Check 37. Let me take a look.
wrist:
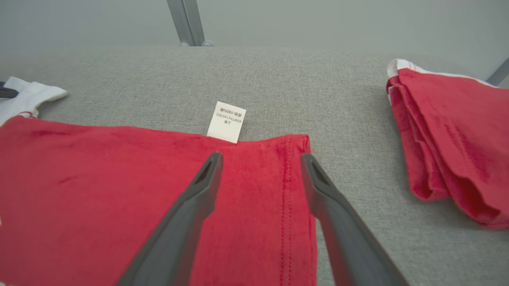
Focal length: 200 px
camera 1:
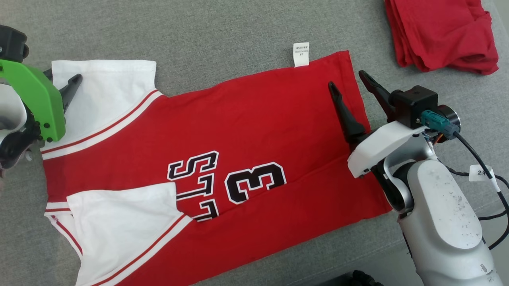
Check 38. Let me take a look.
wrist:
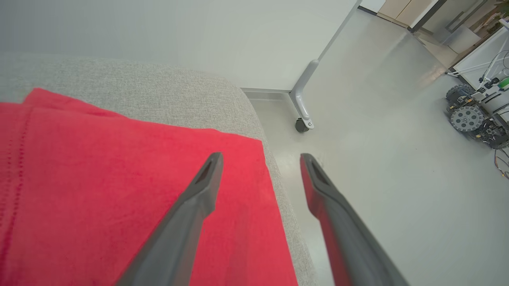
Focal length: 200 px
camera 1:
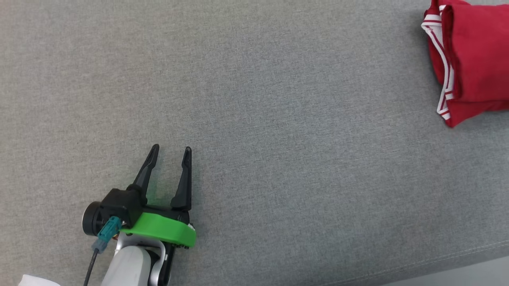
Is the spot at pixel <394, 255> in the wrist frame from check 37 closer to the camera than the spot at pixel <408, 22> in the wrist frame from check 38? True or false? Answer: True.
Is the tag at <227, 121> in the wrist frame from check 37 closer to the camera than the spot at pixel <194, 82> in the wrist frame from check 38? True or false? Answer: True.
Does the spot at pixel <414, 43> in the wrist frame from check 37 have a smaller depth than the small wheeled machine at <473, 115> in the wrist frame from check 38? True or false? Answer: True.
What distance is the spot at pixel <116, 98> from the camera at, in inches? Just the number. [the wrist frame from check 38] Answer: 8.6
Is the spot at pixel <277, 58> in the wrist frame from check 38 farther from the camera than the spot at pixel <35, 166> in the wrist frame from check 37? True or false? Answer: True.
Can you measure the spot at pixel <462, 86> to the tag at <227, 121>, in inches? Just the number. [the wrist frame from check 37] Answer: 8.1
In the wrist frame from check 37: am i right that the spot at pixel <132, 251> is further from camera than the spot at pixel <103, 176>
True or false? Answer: False.
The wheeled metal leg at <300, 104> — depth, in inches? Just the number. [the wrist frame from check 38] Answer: 34.3
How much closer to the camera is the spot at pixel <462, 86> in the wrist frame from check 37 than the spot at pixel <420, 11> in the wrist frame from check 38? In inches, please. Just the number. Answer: 107.8
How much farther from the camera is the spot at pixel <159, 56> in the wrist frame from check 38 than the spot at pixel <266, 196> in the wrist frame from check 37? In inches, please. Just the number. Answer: 16.1
